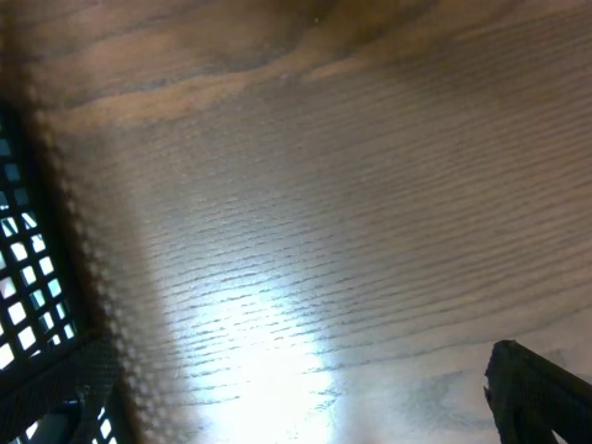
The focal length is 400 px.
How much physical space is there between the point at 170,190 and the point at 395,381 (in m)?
0.170

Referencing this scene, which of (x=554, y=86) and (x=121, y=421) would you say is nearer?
(x=554, y=86)

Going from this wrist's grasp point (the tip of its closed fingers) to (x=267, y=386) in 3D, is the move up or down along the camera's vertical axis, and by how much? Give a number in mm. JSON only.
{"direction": "down", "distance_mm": 64}

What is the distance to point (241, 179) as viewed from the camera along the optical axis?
0.213 metres

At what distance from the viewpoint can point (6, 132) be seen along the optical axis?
0.196m

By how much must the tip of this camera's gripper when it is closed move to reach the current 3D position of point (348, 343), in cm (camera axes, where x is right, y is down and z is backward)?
(3.0, 3.6, -13.7)

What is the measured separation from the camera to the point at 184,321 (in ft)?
0.762

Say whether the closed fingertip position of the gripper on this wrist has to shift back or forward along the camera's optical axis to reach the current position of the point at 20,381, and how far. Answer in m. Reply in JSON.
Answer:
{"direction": "back", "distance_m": 0.023}

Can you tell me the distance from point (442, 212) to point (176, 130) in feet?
0.481

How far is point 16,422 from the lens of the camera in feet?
0.215

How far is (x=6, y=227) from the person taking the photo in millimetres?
180

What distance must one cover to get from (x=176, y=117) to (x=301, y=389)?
170 millimetres

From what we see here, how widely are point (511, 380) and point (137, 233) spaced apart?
19.3 cm

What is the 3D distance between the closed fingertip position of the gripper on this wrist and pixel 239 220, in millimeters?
132

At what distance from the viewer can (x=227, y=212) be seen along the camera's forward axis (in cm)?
21.7

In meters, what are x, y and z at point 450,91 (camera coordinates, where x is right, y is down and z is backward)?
(0.078, -0.065, -0.200)

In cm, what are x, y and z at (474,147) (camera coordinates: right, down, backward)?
(9.2, -3.8, -20.5)

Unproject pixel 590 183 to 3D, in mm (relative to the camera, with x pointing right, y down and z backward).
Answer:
(154, -20, -207)

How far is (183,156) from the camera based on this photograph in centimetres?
21.2

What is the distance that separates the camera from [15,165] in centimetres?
19.6

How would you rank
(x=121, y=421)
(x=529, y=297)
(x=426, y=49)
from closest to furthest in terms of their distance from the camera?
(x=426, y=49)
(x=529, y=297)
(x=121, y=421)

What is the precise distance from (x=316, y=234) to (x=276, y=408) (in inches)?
4.40

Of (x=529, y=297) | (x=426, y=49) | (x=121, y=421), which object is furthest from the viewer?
(x=121, y=421)

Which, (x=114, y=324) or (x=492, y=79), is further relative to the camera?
(x=114, y=324)

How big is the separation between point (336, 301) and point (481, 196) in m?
0.097

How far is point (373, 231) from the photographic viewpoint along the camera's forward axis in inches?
8.53
